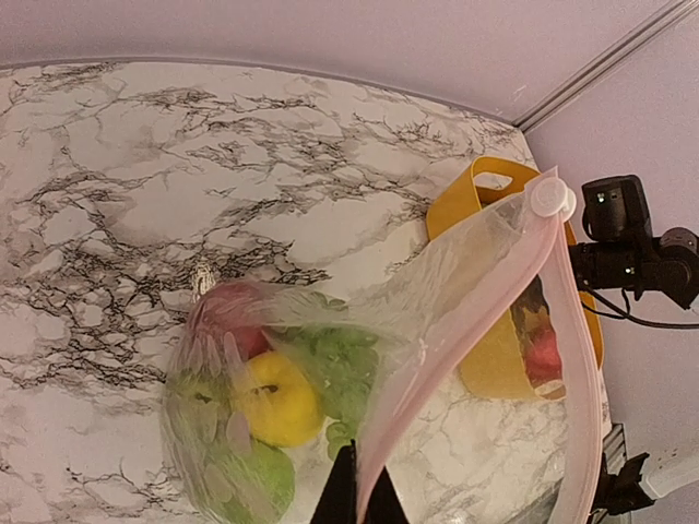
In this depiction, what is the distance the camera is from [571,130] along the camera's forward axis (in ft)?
2.246

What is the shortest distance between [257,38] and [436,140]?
0.330 meters

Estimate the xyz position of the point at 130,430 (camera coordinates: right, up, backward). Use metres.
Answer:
(-0.202, -0.144, -0.266)

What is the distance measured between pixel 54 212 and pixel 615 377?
3.182 ft

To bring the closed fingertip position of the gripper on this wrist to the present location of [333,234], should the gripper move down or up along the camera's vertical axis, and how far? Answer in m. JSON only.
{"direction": "up", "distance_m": 0.094}

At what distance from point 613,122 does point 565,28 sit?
0.226 metres

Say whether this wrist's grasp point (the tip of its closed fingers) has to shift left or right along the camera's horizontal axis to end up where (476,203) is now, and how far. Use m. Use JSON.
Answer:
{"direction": "right", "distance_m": 0.134}

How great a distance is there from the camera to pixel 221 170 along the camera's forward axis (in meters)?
0.390

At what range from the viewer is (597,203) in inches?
13.31

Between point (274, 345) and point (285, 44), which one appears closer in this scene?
point (274, 345)

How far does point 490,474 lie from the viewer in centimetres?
42.0

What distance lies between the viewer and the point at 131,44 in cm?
37.4

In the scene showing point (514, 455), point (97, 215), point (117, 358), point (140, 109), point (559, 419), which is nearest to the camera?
point (117, 358)

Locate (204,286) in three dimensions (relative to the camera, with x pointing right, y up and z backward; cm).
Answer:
(-14.9, -1.7, -34.2)

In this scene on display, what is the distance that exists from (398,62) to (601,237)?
42.5cm

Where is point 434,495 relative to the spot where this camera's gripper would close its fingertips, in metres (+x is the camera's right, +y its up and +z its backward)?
(0.091, -0.214, -0.282)

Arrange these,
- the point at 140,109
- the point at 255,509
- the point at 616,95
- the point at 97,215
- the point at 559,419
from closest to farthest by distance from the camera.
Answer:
the point at 255,509, the point at 97,215, the point at 140,109, the point at 559,419, the point at 616,95

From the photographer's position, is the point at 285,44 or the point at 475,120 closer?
the point at 285,44

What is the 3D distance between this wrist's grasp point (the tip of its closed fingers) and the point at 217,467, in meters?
0.218

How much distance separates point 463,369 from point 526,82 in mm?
597

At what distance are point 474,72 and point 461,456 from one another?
639 millimetres

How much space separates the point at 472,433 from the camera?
428 millimetres

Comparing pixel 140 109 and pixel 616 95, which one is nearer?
pixel 140 109

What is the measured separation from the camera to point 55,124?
30.6 centimetres

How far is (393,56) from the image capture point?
0.535 meters

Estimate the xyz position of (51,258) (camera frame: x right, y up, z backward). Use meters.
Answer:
(-0.297, 0.011, -0.275)

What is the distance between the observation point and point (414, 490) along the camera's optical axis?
0.367 metres
